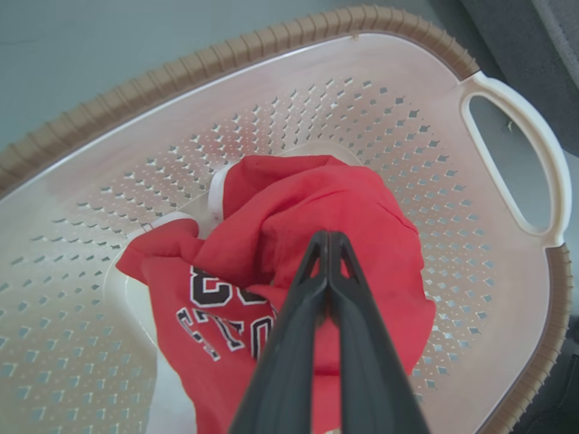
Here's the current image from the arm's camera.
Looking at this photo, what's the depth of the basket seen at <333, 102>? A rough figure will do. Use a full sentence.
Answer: Looking through the camera, the basket seen at <333, 102> is about 0.23 m away.
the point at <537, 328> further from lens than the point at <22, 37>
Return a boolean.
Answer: False
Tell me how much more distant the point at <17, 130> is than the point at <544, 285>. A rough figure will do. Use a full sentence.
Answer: Subtracting the depth of the point at <544, 285> from that of the point at <17, 130> gives 0.10 m.
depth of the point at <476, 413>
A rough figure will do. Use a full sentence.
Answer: As far as I can tell, the point at <476, 413> is 0.14 m from the camera.
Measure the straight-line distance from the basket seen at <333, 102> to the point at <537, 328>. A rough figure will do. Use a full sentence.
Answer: The distance separating the basket seen at <333, 102> and the point at <537, 328> is roughly 0.21 m.
